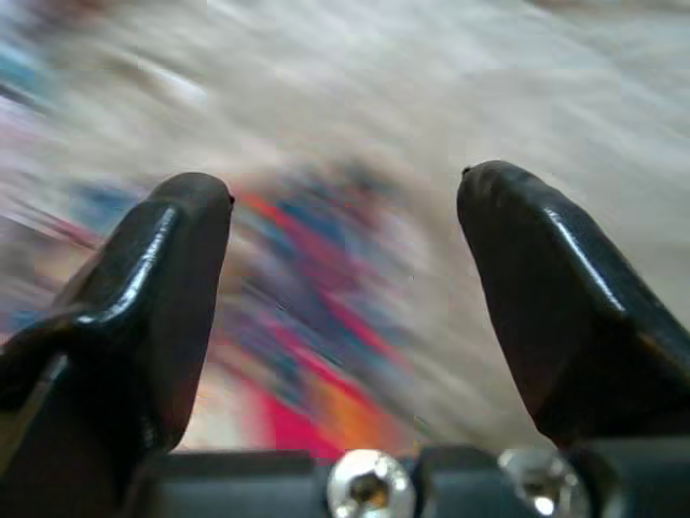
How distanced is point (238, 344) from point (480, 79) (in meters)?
0.240

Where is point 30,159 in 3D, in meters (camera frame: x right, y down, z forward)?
(-0.183, -0.056, 0.253)

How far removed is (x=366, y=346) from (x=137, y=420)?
0.442 feet

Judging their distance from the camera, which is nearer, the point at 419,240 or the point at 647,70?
the point at 419,240

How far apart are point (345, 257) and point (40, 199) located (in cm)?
17.5

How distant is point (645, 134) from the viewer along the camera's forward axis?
0.258 metres

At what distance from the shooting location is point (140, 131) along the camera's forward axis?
0.289 meters

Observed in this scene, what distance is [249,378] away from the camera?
184 mm

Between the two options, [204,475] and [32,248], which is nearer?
[204,475]

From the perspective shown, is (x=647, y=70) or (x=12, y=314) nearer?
(x=12, y=314)

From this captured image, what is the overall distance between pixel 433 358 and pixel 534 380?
118 millimetres

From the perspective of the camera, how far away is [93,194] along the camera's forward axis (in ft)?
0.818

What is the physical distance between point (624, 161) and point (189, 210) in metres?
0.263

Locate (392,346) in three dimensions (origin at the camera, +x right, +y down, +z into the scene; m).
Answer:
(0.022, 0.040, 0.189)

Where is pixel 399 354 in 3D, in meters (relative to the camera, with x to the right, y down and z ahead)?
(0.025, 0.043, 0.187)

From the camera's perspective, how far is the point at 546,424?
6.9cm

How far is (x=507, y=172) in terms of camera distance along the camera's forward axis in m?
0.082

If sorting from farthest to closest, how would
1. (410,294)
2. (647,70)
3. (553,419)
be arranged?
(647,70)
(410,294)
(553,419)

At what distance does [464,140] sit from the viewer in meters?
0.265

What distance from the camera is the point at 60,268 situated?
0.724 ft

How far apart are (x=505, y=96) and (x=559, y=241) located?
0.845 ft

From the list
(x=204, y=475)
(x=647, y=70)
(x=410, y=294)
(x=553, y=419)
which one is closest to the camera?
(x=204, y=475)

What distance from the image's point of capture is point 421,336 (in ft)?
0.628
